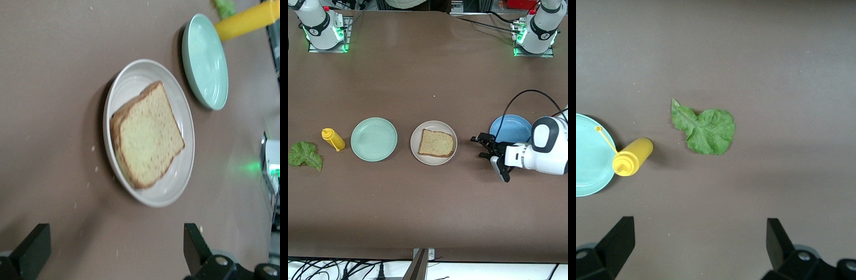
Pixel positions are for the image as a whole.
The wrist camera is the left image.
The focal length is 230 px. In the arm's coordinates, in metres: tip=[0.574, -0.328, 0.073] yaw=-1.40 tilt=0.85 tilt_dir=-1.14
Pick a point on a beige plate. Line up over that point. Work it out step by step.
Beige plate: pixel (136, 79)
Going straight down, the gripper lands at: (58, 213)
Gap right in the picture ≈ 0.112 m
Gap up in the picture ≈ 0.164 m
Picture right, in the arm's axes = (cos(yaw), sin(yaw)) = (cos(-1.40), sin(-1.40)) = (0.170, -0.985)
Picture up, in the arm's axes = (-sin(yaw), cos(yaw)) = (0.985, 0.170)
Move = gap right × picture right + gap up × picture up = 0.112 × (0.170, -0.985) + 0.164 × (0.985, 0.170) = (0.181, -0.082) m
New position = tip + move = (0.574, -0.328) + (0.181, -0.082) = (0.755, -0.410) m
Distance to move = √(0.181² + (-0.082)²) = 0.199 m
Lined up before the move (within 0.02 m)? 0.199 ≥ 0.02, so no
